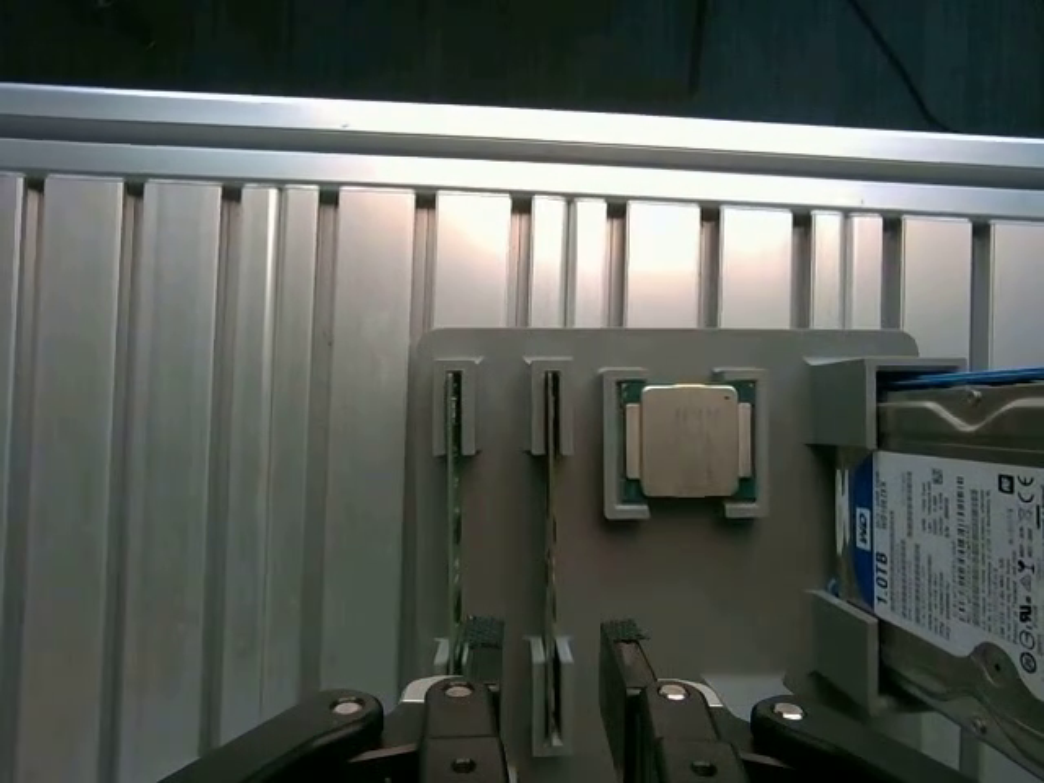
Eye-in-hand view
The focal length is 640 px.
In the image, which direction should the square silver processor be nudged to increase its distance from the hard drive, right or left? left
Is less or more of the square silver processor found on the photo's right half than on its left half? more
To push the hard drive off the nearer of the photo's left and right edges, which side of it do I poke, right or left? left
